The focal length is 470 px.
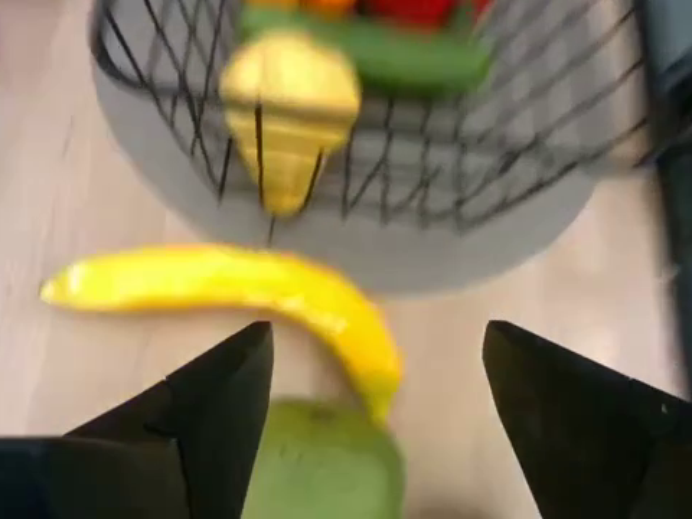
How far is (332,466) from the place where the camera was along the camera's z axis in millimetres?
194

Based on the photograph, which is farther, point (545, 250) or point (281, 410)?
point (545, 250)

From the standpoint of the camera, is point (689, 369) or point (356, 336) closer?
point (356, 336)

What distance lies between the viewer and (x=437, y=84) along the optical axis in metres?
0.307

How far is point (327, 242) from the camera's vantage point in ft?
0.998

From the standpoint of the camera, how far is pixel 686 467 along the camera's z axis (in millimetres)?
50

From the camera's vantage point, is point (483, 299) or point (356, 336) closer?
point (356, 336)

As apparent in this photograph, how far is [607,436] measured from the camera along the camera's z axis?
0.066 m

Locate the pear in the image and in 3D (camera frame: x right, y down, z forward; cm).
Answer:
(320, 462), at (-1.1, 8.5, 19.4)

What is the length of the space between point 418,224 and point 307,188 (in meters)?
0.096

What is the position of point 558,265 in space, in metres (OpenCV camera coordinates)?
(0.156, 0.005, 0.347)

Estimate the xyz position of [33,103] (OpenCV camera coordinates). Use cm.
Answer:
(-20.2, -10.1, 29.3)

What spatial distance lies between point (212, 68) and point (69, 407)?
0.243 metres

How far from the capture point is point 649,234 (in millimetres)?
383

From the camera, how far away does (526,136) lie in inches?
15.25

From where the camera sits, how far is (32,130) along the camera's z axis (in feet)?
0.936

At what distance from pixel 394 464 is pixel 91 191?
0.234 m

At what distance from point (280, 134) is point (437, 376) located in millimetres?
170
